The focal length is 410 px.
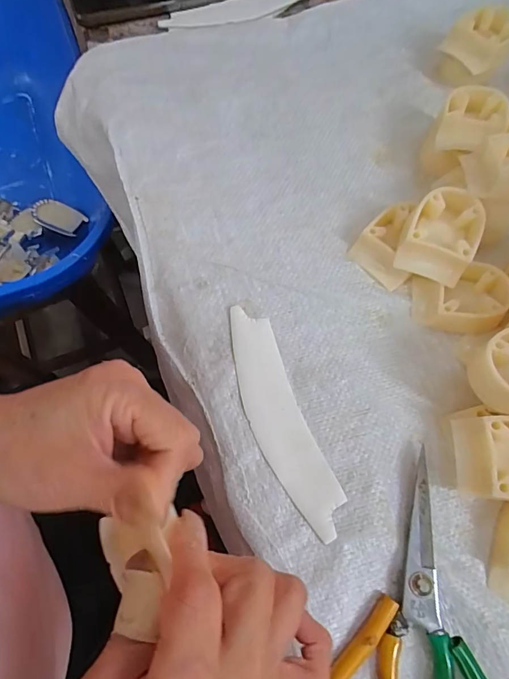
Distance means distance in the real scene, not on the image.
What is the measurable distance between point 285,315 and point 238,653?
0.655 feet

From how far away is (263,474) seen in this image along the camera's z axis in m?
0.254

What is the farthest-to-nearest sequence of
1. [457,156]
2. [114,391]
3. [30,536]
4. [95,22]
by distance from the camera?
1. [95,22]
2. [457,156]
3. [30,536]
4. [114,391]

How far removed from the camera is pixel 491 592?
0.234 metres

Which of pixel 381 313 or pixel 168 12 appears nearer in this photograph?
pixel 381 313

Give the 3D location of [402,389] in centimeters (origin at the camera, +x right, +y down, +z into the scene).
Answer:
(10.0, 3.4, 27.9)

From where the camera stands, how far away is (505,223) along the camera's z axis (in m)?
0.305

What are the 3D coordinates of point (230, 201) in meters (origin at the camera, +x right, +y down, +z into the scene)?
(-0.019, -0.108, 0.328)

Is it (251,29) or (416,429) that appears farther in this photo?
(251,29)

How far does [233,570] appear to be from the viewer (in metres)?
0.176

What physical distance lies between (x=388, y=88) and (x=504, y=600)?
411mm

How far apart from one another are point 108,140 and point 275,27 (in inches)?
8.26

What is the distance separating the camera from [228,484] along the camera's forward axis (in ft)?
0.834

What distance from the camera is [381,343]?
291 millimetres

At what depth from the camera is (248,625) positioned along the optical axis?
15.8 cm

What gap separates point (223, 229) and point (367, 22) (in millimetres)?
282

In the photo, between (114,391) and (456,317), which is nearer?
(114,391)

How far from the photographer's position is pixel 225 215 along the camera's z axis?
32.2 cm

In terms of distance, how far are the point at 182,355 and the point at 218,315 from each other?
0.038m

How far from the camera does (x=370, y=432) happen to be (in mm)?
267

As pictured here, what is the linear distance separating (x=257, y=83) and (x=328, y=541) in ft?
1.225

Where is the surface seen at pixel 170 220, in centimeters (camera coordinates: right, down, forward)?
(-6.4, -9.0, 31.6)

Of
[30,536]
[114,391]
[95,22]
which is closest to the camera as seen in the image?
[114,391]
